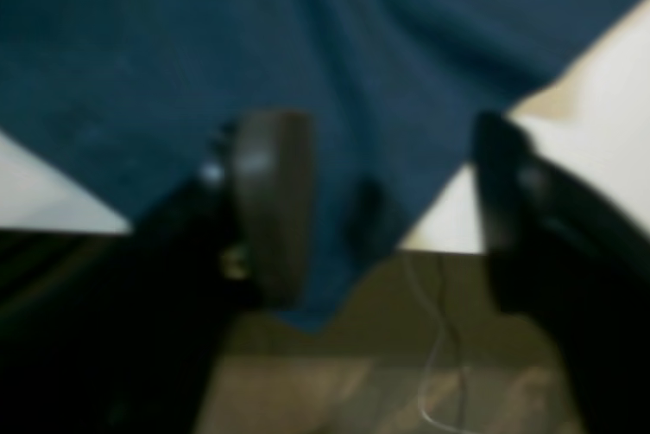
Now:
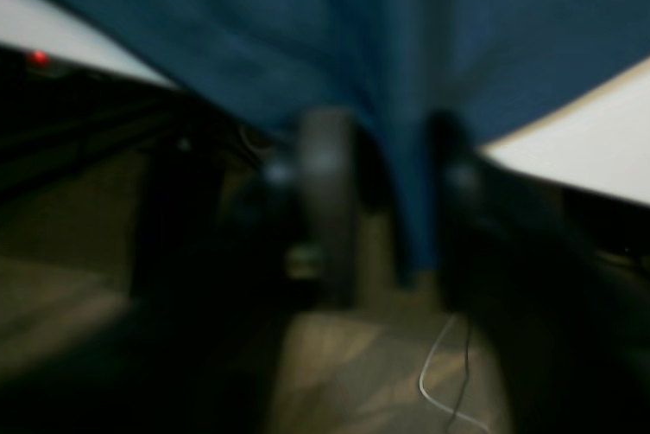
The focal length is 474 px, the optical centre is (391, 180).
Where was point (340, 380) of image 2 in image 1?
[341, 419]
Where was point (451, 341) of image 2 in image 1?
[441, 361]
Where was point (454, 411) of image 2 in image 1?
[458, 430]
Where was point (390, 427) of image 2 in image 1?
out of view
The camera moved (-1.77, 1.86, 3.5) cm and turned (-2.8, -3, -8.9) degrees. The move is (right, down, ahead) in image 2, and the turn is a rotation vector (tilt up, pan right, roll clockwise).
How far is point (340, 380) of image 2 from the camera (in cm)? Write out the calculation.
In image 1: (341, 419)
Lens distortion: small
With the camera's turn undone = (341, 419) rotated by (2.8, 3, 8.9) degrees = (333, 381)
Parallax in x = 333 - 340 = -7 px, too small to triangulate
Depth by eye ≈ 101.1 cm
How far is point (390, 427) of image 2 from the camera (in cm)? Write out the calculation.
In image 1: out of view, so can't triangulate
Depth by eye ≈ 106.1 cm
